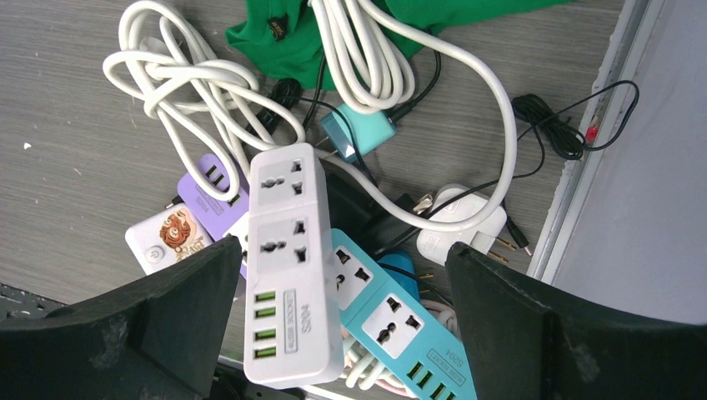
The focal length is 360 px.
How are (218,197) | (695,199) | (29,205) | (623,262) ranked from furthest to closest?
(29,205)
(218,197)
(623,262)
(695,199)

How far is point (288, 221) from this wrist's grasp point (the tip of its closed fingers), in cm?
8.9

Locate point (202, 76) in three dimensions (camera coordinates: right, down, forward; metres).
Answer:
(-0.101, -0.088, 0.246)

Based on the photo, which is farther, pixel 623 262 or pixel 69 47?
pixel 69 47

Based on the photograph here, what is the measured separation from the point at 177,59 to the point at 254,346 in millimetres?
204

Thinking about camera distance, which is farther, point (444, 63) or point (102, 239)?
point (102, 239)

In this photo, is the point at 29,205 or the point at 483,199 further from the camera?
the point at 29,205

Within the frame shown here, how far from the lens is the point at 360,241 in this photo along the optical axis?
0.952ft

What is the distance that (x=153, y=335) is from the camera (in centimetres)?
8.7

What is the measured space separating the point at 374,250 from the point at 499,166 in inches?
4.65

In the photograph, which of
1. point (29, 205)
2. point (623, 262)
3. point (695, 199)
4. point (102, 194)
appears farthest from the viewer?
point (29, 205)

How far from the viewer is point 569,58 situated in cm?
24.9

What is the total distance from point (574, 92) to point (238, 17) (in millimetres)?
263

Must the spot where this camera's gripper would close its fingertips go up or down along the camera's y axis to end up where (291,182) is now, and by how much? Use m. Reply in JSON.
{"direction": "up", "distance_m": 0.033}

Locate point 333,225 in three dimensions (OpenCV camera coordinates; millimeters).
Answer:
(-13, 17, 287)

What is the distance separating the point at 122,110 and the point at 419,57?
0.280 meters

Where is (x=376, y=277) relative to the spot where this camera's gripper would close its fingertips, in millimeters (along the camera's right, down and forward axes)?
(22, 33, 107)

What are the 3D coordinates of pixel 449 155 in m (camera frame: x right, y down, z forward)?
(0.080, -0.039, 0.286)

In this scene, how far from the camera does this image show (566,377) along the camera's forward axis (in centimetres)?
6.5

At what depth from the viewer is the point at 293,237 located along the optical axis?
0.733 ft

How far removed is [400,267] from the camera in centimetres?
29.1

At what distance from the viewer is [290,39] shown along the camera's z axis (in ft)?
0.834

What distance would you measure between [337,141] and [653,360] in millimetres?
239

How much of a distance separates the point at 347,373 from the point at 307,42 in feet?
0.857

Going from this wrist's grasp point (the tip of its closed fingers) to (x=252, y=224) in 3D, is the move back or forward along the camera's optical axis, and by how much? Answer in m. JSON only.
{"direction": "forward", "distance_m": 0.085}

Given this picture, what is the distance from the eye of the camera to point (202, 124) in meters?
0.327

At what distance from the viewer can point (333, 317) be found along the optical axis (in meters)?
0.205
